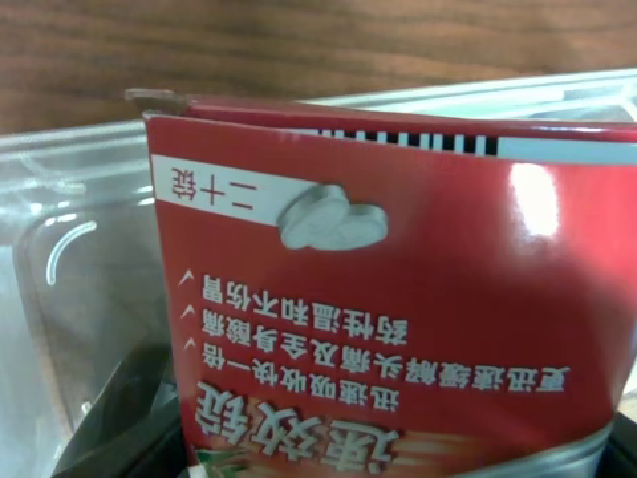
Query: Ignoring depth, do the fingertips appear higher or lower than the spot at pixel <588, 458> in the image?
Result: higher
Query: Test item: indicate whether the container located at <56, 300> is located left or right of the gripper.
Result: left
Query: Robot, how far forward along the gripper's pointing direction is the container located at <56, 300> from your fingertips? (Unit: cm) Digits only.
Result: 8.4
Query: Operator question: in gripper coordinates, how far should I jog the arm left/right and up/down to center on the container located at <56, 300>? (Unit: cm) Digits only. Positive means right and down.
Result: (-13.8, 3.4)
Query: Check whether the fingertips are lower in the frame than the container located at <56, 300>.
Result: yes
